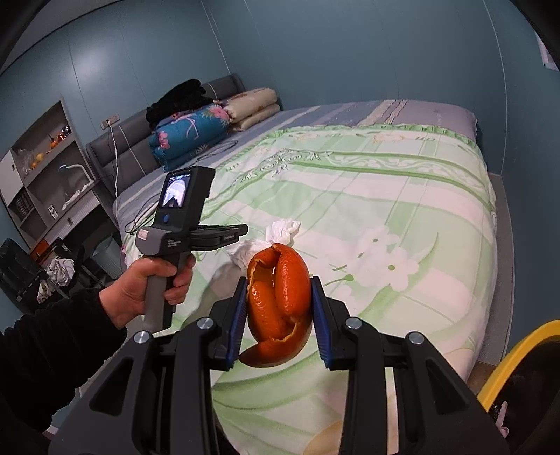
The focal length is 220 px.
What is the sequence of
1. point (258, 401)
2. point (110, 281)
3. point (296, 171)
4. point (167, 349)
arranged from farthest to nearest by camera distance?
point (110, 281), point (296, 171), point (258, 401), point (167, 349)

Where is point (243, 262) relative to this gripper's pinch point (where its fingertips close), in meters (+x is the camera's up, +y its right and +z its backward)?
(-0.021, -0.062, -0.222)

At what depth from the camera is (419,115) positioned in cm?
82.0

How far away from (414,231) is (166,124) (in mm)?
1672

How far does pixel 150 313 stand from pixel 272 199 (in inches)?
15.14

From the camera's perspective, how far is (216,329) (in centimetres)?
7.5

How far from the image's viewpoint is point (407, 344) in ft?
0.20

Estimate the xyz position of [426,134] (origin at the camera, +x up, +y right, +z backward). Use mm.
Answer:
(290, 457, -508)

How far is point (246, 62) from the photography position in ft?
6.07

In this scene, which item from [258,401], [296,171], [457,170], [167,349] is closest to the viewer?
[167,349]

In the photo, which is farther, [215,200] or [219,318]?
[215,200]

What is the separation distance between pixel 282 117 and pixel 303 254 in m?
1.66

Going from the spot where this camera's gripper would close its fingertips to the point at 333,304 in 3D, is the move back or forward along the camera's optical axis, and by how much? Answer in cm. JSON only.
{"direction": "back", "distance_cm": 3.6}

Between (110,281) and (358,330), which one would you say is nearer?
(358,330)

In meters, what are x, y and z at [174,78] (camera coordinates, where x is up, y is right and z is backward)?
(1.593, -1.124, -1.694)

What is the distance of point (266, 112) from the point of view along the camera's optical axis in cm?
184.0

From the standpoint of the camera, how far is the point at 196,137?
1.42 m

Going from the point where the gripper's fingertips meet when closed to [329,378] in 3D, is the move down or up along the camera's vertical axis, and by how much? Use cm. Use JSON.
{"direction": "down", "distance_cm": 11.7}

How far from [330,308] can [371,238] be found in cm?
25.1

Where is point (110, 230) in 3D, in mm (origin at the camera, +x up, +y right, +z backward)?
(-24, -1372, -1353)

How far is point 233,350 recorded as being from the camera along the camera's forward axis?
2.72 inches

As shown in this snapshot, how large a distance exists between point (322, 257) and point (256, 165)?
20.84 inches

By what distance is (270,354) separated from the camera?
0.294ft

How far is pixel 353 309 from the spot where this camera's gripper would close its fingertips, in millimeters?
144

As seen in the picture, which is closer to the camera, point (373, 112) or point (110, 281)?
point (373, 112)

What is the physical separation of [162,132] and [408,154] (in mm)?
1505

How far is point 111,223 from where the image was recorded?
1.34 m
